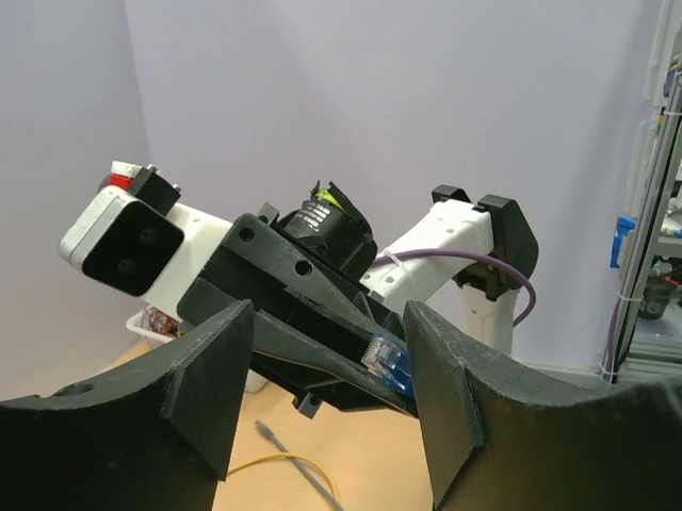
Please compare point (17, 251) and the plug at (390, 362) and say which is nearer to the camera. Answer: the plug at (390, 362)
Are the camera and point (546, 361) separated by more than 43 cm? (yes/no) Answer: yes
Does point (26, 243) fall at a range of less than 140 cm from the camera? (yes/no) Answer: yes
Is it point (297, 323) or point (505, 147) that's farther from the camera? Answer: point (505, 147)
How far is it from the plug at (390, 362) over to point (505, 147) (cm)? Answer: about 72.0 cm
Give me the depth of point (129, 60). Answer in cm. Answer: about 86.2 cm
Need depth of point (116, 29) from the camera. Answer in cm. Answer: about 81.9 cm
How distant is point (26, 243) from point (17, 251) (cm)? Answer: about 2.0 cm
